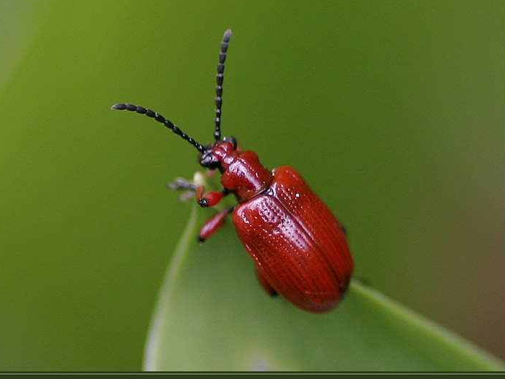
Q1. Guess how far the green leaf at (279, 330) is from the lens.
A1. Roughly 36 mm.

